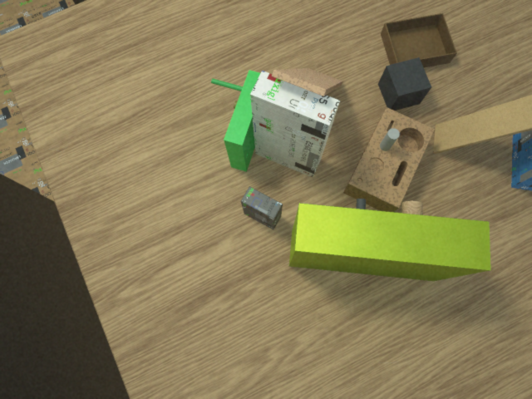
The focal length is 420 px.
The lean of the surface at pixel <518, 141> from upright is 0°.
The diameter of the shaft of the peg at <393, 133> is 1.5 centimetres.
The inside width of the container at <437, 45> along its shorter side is 7.1 centimetres.
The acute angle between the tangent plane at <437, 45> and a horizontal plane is 1°.
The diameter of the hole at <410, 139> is 3.7 centimetres.
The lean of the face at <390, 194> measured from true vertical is 90°.
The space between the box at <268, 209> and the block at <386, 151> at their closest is 9.9 centimetres.
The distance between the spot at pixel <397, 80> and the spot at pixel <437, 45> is 13.6 centimetres.
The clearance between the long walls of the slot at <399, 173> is 1.0 centimetres.
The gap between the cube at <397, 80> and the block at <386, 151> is 2.1 centimetres.
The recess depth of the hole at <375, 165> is 0.4 centimetres.
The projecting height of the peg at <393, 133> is 4.3 centimetres.
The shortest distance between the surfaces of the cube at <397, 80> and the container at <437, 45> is 1.0 centimetres.
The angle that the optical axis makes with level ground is 75°.
